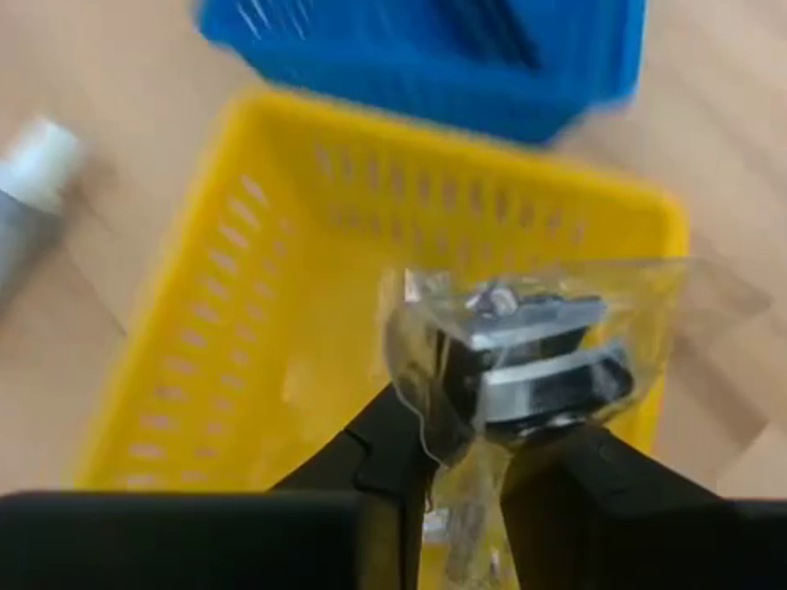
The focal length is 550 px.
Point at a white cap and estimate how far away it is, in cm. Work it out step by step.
Pixel: (32, 173)
Edges: (17, 200), (55, 125)
Size in pixels = √((55 − 17)² + (200 − 125)²) = 84 px
True size ≈ 2.8 cm
Distance from the camera = focal length × true size ÷ size in pixels = 550 × 2.8 ÷ 84 = 18.3 cm
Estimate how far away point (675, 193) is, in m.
0.192
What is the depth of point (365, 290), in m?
0.179
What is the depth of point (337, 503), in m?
0.035
